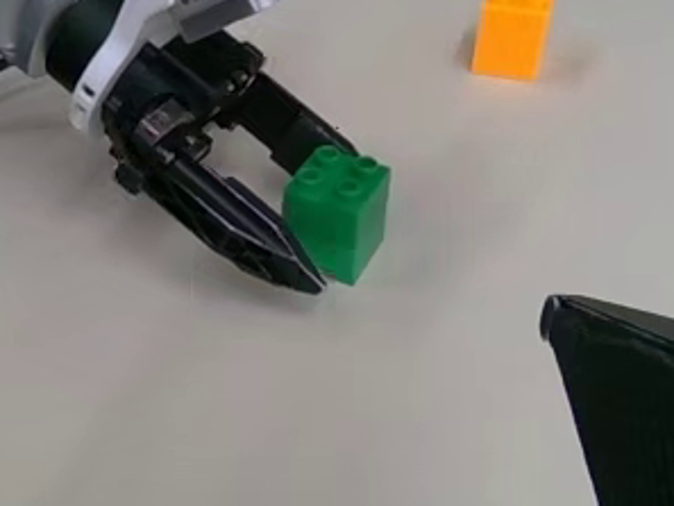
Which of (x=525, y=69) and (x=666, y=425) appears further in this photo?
(x=525, y=69)

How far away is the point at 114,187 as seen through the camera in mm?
391

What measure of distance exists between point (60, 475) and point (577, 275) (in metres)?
0.21

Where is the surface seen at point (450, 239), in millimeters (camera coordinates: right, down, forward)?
(44, -6, 374)

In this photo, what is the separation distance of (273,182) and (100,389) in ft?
0.43

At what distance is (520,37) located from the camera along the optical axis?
453mm

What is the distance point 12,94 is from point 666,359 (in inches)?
16.61

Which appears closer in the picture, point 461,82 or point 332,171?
point 332,171

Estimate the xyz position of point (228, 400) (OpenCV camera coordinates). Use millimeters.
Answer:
(-38, 50, 306)

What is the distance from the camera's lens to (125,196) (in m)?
0.39

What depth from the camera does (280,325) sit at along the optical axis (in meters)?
0.33

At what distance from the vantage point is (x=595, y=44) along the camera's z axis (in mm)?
497

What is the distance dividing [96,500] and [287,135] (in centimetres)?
16.4

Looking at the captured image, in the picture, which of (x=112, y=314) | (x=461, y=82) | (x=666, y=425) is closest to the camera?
(x=666, y=425)

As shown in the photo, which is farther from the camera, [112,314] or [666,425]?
[112,314]

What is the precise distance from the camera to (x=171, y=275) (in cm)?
35.1

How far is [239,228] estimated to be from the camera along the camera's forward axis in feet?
1.03

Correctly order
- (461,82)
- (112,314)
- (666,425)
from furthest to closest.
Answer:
(461,82) > (112,314) > (666,425)

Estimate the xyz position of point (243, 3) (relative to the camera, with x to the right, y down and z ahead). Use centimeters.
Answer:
(-3.2, -8.6, 30.6)

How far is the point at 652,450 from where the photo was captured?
8.8cm

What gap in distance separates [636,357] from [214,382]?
0.24 metres

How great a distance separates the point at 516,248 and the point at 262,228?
0.11m

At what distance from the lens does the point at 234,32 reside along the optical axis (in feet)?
1.62
